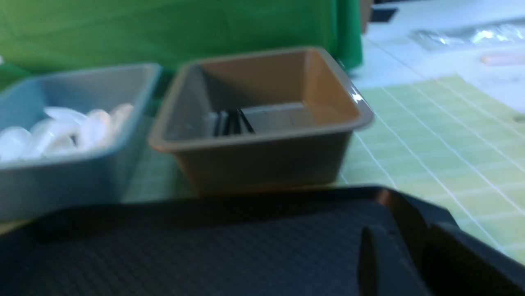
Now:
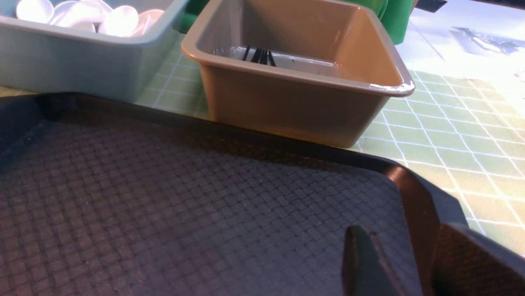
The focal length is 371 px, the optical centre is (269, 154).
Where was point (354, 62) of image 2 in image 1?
[320, 98]
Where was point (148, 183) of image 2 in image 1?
[146, 280]
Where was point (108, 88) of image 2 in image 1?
[92, 196]
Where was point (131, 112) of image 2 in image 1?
[119, 212]
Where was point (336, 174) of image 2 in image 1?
[327, 215]
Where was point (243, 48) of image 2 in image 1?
[214, 114]
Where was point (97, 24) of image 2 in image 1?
[73, 136]
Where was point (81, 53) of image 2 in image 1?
[58, 173]
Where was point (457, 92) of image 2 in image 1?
[428, 94]
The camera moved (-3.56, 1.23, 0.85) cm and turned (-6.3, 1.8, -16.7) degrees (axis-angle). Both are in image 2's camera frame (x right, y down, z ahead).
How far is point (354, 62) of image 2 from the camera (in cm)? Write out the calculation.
Match in image 1: (320, 98)
Lens distortion: small
With the camera's turn undone = (320, 98) rotated by (6.3, -1.8, 16.7) degrees = (329, 72)
Parallax in x = 329 - 354 = -25 px
Pixels from centre = 329 - 269 = 60 px
Depth = (focal length * move right - pixels from centre * move ahead) / parallax = (371 * (-3.56) - 60 * 0.85) / (-25) = (-1320.76 - 51) / (-25) = -1371.76 / (-25) = 54.9 cm
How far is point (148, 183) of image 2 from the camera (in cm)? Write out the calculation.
Match in image 1: (146, 280)
Lens distortion: small
With the camera's turn undone = (146, 280) rotated by (6.3, -1.8, 16.7) degrees = (111, 197)
Parallax in x = 111 - 148 = -37 px
Pixels from centre = 111 - 269 = -158 px
Depth = (focal length * move right - pixels from centre * move ahead) / parallax = (371 * (-3.56) - (-158) * 0.85) / (-37) = (-1320.76 - (-134.3)) / (-37) = -1186.46 / (-37) = 32.1 cm
